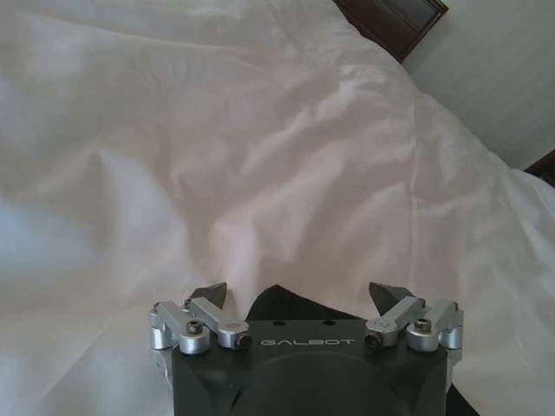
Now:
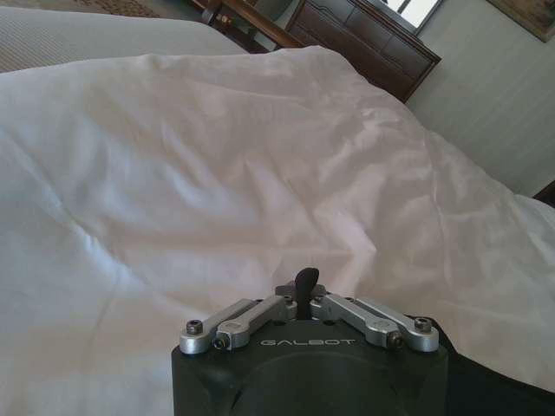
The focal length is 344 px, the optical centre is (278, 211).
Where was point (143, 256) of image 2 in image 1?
out of view
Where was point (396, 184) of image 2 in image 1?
[361, 169]
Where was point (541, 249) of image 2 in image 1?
[533, 241]
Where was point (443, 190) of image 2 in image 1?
[425, 173]
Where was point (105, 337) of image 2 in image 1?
out of view
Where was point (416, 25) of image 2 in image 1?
out of view
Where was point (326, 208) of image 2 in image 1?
[237, 218]
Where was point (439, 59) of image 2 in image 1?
[446, 8]
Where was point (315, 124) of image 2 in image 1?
[259, 86]
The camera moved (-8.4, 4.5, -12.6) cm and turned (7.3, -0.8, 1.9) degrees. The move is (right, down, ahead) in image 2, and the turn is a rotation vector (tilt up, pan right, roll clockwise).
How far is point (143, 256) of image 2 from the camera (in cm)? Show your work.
Match in image 1: out of view, so can't triangulate
Depth by eye ≈ 22.5 cm
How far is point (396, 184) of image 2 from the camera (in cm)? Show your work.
Match in image 1: (361, 169)
Lens distortion: small
Without the rotation = (361, 169) rotated by (-7.3, 0.8, -1.9) degrees = (365, 210)
Shift in x = 365 - 396 = -31 px
Pixels from centre = 365 - 278 = 87 px
Depth = (focal length * move right - pixels from centre * move ahead) / shift = (344 * (-8.4) - 87 * (-12.6)) / (-31) = (-2889.6 - (-1096.2)) / (-31) = -1793.4 / (-31) = 57.9 cm
